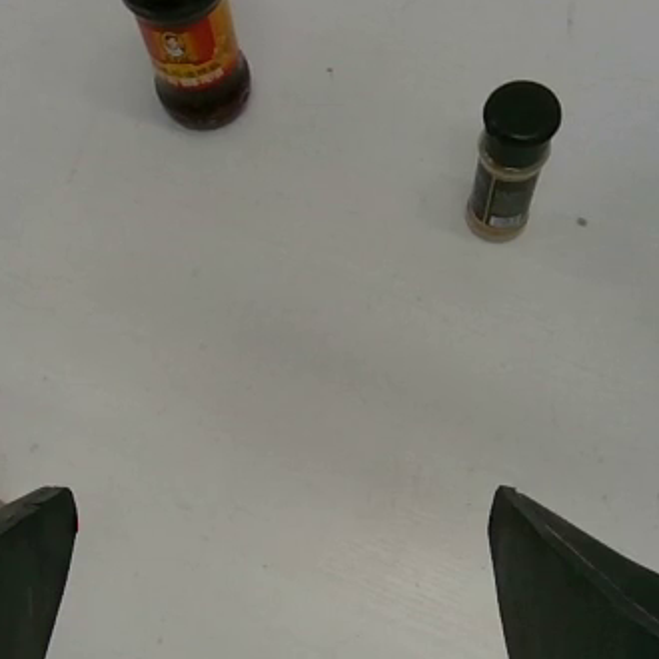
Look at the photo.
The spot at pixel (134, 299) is 0 millimeters above the table.
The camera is 450 millimeters above the table.
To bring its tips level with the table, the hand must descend 304 millimeters.
